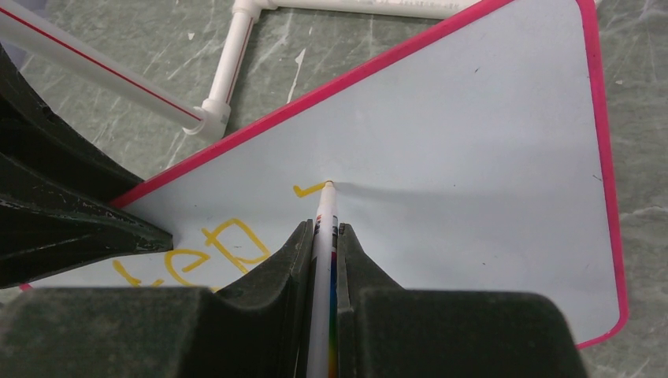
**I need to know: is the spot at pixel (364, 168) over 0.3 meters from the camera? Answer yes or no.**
No.

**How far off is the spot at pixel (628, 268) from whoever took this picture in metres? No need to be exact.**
0.29 meters.

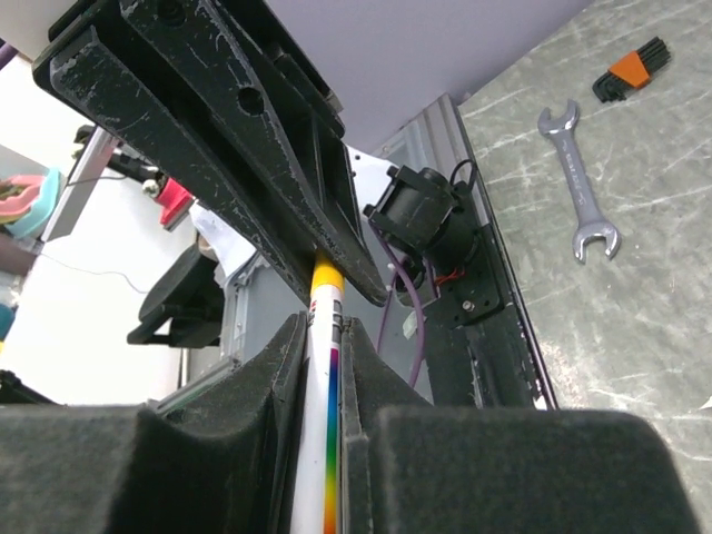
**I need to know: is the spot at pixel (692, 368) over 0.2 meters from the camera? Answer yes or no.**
Yes.

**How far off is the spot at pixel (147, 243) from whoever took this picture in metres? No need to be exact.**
2.95 meters.

